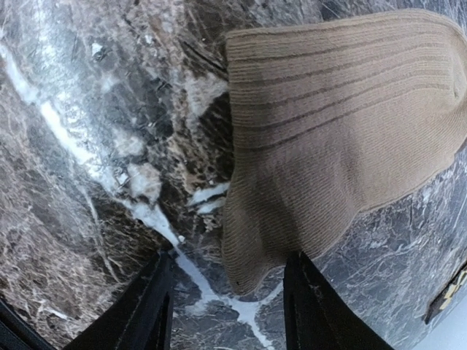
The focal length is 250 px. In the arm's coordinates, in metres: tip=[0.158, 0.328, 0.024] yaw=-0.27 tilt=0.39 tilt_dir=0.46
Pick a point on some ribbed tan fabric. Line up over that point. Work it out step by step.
Ribbed tan fabric: pixel (349, 107)
Going straight down, the gripper lands at: (223, 251)
Gap right in the image ~ 0.049 m
Gap up in the image ~ 0.051 m
Image right, in the arm's axes = (cos(yaw), sin(yaw)) = (cos(-0.27), sin(-0.27)) = (0.964, -0.267)
Image up, in the arm's axes = (-sin(yaw), cos(yaw)) = (0.267, 0.964)
Move = gap right * image right + gap up * image up = 0.049 * (0.964, -0.267) + 0.051 * (0.267, 0.964) = (0.061, 0.036) m
Target = tip + move = (0.158, 0.328) + (0.061, 0.036) = (0.219, 0.364) m
Distance to move = sqrt(0.061**2 + 0.036**2) = 0.071 m
Lined up before the move (within 0.02 m)? 0.071 >= 0.02, so no
